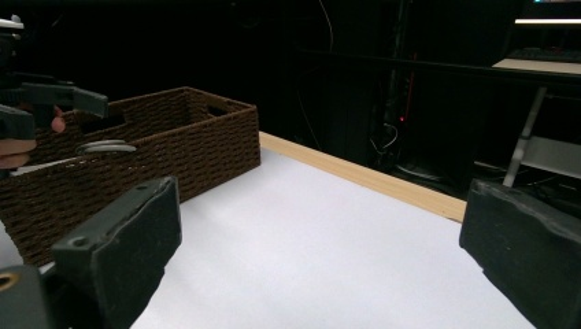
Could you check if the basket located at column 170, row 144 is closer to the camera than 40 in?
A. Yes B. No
A
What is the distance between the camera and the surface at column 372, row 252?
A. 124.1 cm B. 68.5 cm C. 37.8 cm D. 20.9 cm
C
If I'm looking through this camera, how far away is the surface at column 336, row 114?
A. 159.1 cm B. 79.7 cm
A
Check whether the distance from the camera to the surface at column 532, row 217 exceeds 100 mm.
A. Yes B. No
B
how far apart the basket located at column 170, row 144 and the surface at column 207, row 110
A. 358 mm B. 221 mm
B
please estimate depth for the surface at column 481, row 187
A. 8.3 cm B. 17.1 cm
A
